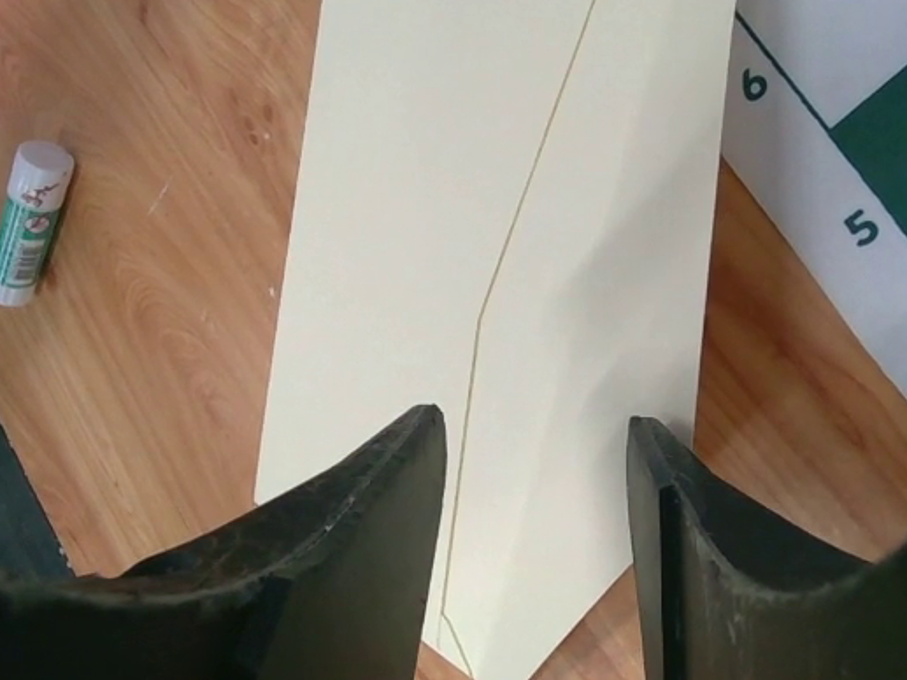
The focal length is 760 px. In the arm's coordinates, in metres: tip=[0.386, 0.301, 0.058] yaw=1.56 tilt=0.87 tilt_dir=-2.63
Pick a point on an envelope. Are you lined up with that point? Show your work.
Envelope: pixel (500, 251)
Where the gripper would land if lowered straight down: (623, 388)
Offset right in the image: about -0.036 m
Offset up in the image: about 0.033 m
Image right, in the arm's axes = (cos(yaw), sin(yaw)) = (cos(1.56), sin(1.56)) = (0.011, 1.000)
Image up, in the arm's axes = (-sin(yaw), cos(yaw)) = (-1.000, 0.011)
Move = offset right * image right + offset up * image up = -0.036 * (0.011, 1.000) + 0.033 * (-1.000, 0.011) = (-0.033, -0.036) m
New position = tip + move = (0.386, 0.301) + (-0.033, -0.036) = (0.353, 0.265) m
Distance to move = sqrt((-0.033)^2 + (-0.036)^2) = 0.049 m
Lined up (within 0.02 m)? 0.049 >= 0.02, so no
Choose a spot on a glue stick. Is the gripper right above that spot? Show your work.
Glue stick: pixel (41, 163)
Where the gripper would land if lowered straight down: (623, 388)
Offset right in the image: about -0.260 m
Offset up in the image: about 0.066 m
Image right, in the arm's axes = (cos(yaw), sin(yaw)) = (cos(1.56), sin(1.56)) = (0.011, 1.000)
Image up, in the arm's axes = (-sin(yaw), cos(yaw)) = (-1.000, 0.011)
Move = offset right * image right + offset up * image up = -0.260 * (0.011, 1.000) + 0.066 * (-1.000, 0.011) = (-0.069, -0.259) m
New position = tip + move = (0.386, 0.301) + (-0.069, -0.259) = (0.317, 0.042) m
Distance to move = sqrt((-0.069)^2 + (-0.259)^2) = 0.268 m
Lined up (within 0.02 m)? 0.268 >= 0.02, so no
